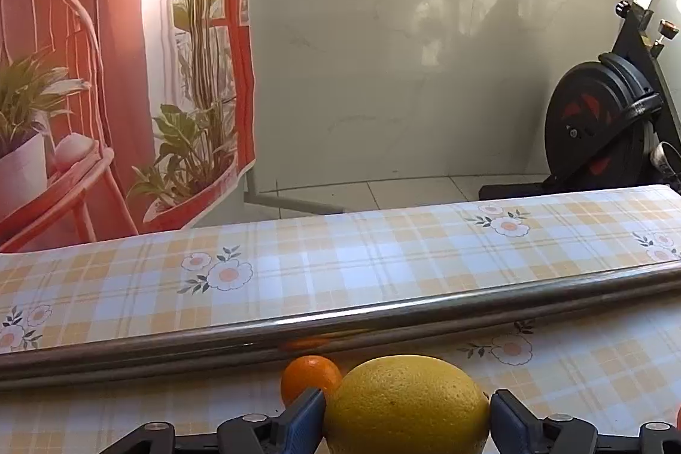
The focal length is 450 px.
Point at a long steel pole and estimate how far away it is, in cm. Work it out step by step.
Pixel: (419, 317)
Endpoints: (374, 304), (380, 344)
Span in the image = sqrt((380 - 374)**2 + (344 - 304)**2) = 40 px
Real span ~ 2.6 cm
Depth = focal length * real span / span in the image = 450 * 2.6 / 40 = 29.2 cm
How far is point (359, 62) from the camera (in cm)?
117.7
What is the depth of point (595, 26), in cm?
129.6
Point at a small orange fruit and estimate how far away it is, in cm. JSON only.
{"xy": [309, 371], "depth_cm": 24.0}
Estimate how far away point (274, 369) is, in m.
0.28
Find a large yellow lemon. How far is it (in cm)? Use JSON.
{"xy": [406, 423], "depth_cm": 12.5}
